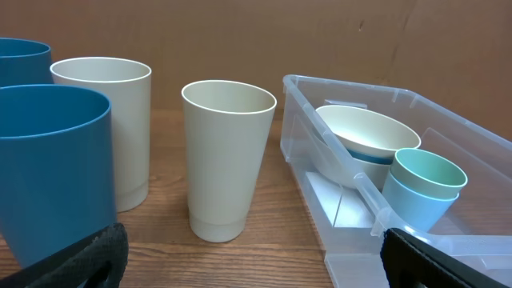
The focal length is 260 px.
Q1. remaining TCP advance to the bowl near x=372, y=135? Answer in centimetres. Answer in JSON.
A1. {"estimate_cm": 37.2}

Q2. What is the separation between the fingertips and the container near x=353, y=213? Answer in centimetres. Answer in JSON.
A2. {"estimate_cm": 17.8}

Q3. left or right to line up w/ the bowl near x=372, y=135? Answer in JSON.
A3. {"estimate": "right"}

